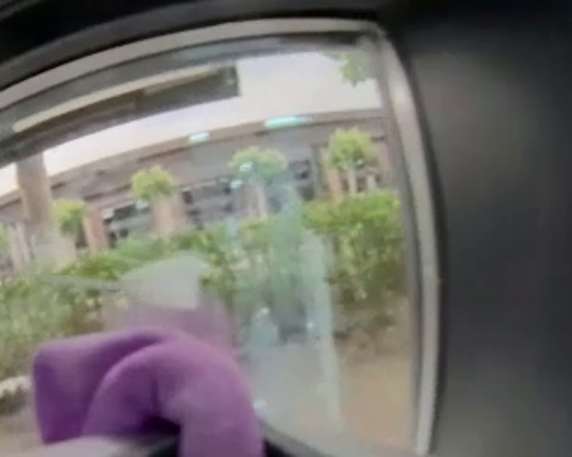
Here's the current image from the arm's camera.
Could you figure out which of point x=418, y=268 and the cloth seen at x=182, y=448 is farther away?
point x=418, y=268

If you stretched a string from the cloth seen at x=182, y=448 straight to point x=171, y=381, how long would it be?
around 22 mm

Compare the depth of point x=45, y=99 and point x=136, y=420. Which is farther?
point x=45, y=99

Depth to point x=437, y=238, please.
around 124 mm

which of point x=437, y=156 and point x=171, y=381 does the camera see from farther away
point x=437, y=156

